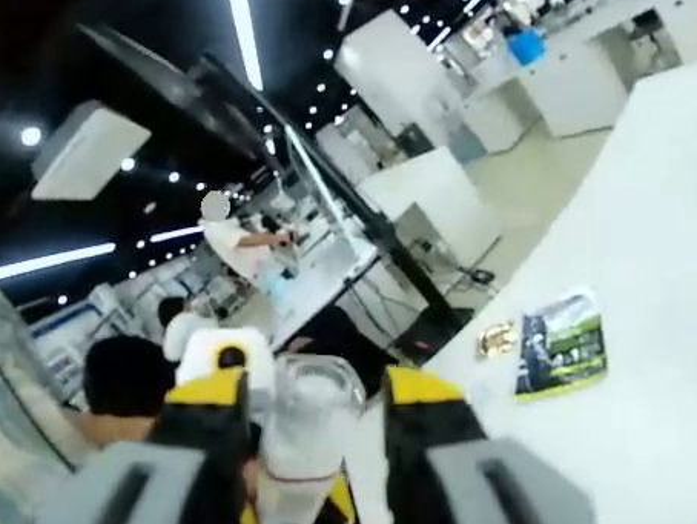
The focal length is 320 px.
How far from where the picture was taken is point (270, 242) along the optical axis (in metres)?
2.025

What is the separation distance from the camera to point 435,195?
6.199 ft

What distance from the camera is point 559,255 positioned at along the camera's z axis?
0.443 meters

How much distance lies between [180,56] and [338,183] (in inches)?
100.82

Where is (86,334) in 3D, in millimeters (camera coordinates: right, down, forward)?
(-4112, 1302, 3803)

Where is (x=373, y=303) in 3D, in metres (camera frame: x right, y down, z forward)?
(0.150, 0.244, 1.880)

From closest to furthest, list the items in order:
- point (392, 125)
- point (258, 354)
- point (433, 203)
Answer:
point (258, 354)
point (433, 203)
point (392, 125)

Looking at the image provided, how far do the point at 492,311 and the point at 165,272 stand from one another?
5774 mm

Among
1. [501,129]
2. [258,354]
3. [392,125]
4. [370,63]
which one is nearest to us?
[258,354]

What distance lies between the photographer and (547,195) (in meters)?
1.943

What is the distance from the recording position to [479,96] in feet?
9.578

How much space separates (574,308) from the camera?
1.132 ft

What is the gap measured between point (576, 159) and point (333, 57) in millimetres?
4036

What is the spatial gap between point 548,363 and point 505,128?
3.455m

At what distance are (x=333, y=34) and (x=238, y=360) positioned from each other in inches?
188.76

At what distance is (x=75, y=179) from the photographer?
188.2cm

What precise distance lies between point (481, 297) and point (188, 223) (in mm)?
5081

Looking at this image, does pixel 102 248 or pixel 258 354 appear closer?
pixel 258 354

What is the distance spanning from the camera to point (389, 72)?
3.811 meters

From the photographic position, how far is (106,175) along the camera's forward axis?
2264mm

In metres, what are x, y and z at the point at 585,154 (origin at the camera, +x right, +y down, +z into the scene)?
(1.835, -0.742, 1.856)

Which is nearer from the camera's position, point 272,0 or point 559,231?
point 559,231

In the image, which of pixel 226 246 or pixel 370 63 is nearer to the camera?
pixel 226 246
